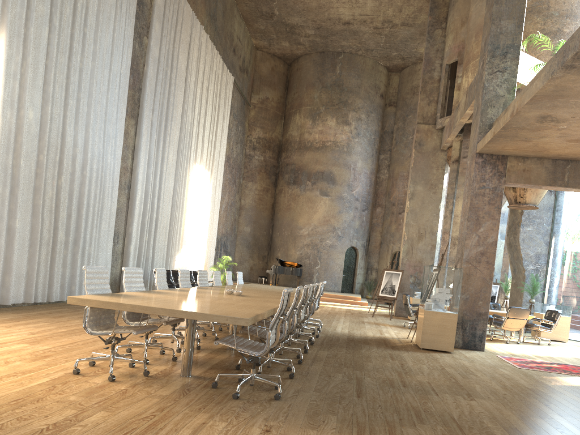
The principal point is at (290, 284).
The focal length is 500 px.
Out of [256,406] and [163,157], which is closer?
[256,406]

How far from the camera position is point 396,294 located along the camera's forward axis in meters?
15.0

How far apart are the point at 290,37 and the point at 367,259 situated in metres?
11.0

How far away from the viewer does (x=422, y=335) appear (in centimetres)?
904

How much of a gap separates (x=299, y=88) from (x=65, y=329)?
66.4 ft

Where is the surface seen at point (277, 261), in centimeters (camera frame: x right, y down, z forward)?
(-60, -113, 2464)

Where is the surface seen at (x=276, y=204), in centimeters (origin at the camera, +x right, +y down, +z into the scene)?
(-71, -408, 2535)

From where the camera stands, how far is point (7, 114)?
7954 mm

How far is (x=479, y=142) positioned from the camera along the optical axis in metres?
9.57

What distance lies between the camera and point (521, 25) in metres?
9.60

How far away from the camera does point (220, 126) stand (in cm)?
1917

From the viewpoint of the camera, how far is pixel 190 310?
424 cm

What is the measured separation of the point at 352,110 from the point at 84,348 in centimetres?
2046

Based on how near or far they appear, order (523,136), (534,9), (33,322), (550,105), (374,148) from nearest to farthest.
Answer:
(550,105)
(33,322)
(523,136)
(534,9)
(374,148)

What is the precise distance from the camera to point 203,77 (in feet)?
54.8

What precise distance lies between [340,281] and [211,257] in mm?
6828

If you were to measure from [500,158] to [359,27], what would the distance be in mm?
13928

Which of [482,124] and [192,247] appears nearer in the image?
[482,124]

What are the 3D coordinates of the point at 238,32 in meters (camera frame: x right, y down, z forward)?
(-2.14, -10.55, 20.77)

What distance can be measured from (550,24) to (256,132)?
1465 cm

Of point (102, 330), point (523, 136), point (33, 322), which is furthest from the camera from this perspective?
point (523, 136)

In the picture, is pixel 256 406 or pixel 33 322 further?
pixel 33 322

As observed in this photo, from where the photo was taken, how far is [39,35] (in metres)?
8.50
